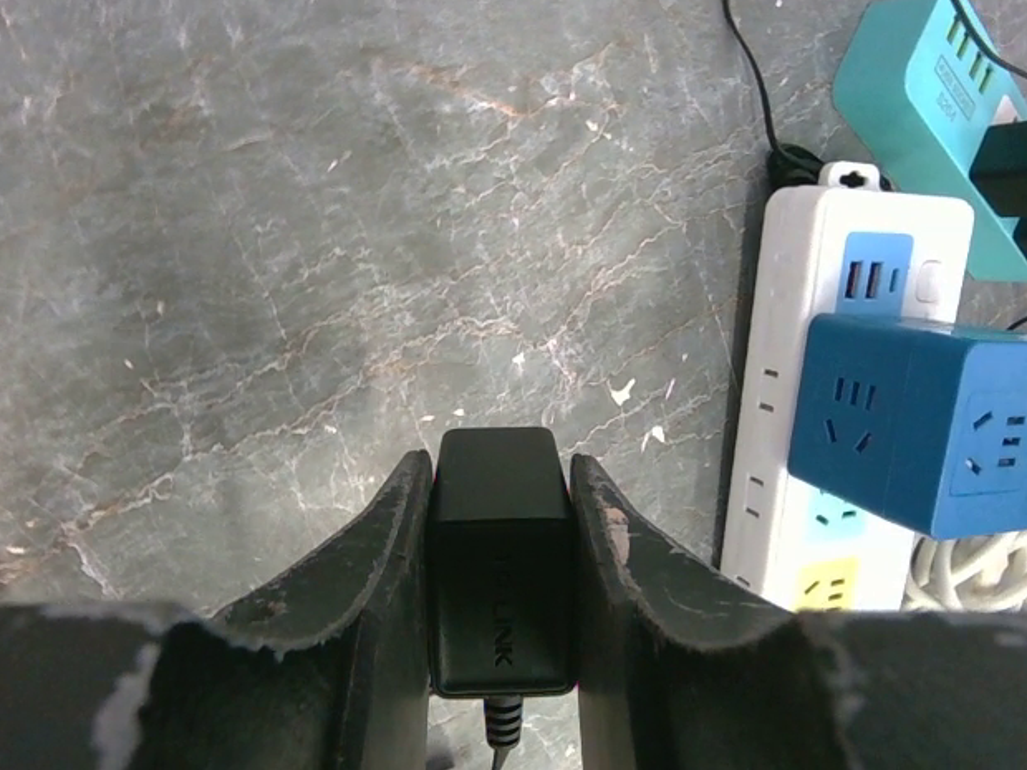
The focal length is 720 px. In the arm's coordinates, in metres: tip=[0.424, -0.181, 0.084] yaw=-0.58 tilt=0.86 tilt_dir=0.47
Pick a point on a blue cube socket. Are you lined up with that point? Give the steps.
Blue cube socket: pixel (940, 404)
Where the gripper would land if lowered straight down: (383, 407)
Offset right in the picture ≈ 0.130 m
Offset up in the picture ≈ 0.002 m
Picture right, in the arm's axes = (cos(yaw), sin(yaw)) = (cos(-0.58), sin(-0.58)) = (0.836, -0.548)
Picture up, in the arm's axes = (-sin(yaw), cos(yaw)) = (0.548, 0.836)
Move = offset right × picture right + offset up × picture up = 0.130 × (0.836, -0.548) + 0.002 × (0.548, 0.836) = (0.110, -0.070) m
New position = tip + move = (0.424, -0.181) + (0.110, -0.070) = (0.534, -0.251) m
Distance to move = √(0.110² + (-0.070)²) = 0.130 m
Lined up (within 0.02 m)? 0.130 ≥ 0.02, so no
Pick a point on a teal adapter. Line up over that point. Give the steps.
Teal adapter: pixel (920, 90)
Where the gripper would land if lowered straight down: (383, 407)
Offset right in the picture ≈ 0.199 m
Offset up in the picture ≈ 0.104 m
Picture right, in the arm's axes = (cos(yaw), sin(yaw)) = (cos(-0.58), sin(-0.58)) = (0.836, -0.548)
Picture up, in the arm's axes = (-sin(yaw), cos(yaw)) = (0.548, 0.836)
Move = offset right × picture right + offset up × picture up = 0.199 × (0.836, -0.548) + 0.104 × (0.548, 0.836) = (0.223, -0.022) m
New position = tip + move = (0.424, -0.181) + (0.223, -0.022) = (0.647, -0.203) m
Distance to move = √(0.223² + (-0.022)²) = 0.224 m
Lined up to begin with (within 0.02 m)? 0.224 ≥ 0.02, so no
